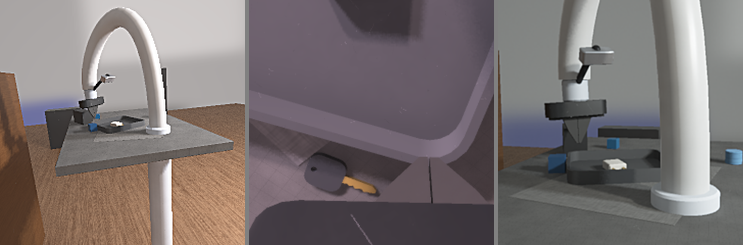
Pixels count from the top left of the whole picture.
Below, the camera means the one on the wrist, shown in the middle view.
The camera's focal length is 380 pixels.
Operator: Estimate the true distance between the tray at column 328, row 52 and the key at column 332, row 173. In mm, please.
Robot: roughly 77mm
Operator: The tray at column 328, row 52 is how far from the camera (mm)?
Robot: roughly 202mm
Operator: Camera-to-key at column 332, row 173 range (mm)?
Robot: roughly 239mm
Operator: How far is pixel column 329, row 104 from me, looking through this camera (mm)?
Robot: roughly 216mm
